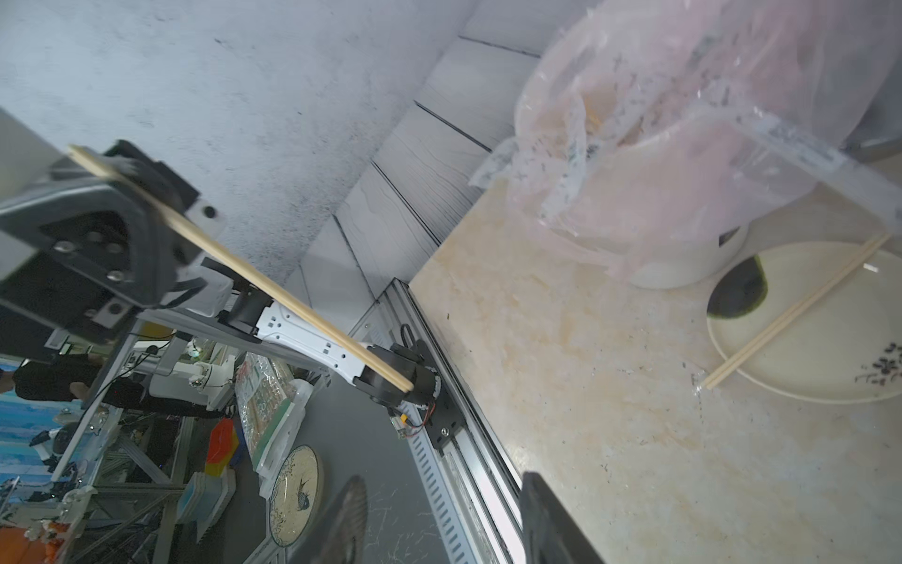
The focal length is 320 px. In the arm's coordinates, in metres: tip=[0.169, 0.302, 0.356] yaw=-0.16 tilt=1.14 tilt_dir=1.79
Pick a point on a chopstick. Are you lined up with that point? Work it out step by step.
Chopstick: at (747, 349)
Going straight down, the gripper lands at: (657, 498)
Error right in the image ≈ 0.115 m
Error up in the image ≈ 0.118 m
Image right, in the arm's axes = (cos(yaw), sin(yaw)) = (cos(-0.16), sin(-0.16)) = (0.987, -0.159)
Image up, in the arm's axes = (-sin(yaw), cos(yaw)) = (0.159, 0.987)
Move = error right × image right + error up × image up = 0.115 × (0.987, -0.159) + 0.118 × (0.159, 0.987) = (0.132, 0.098) m
Goal = tip + move = (0.169, 0.302) + (0.132, 0.098) = (0.301, 0.400) m
Distance to move = √(0.132² + 0.098²) = 0.164 m
Lined up (within 0.02 m)? 0.164 ≥ 0.02, so no
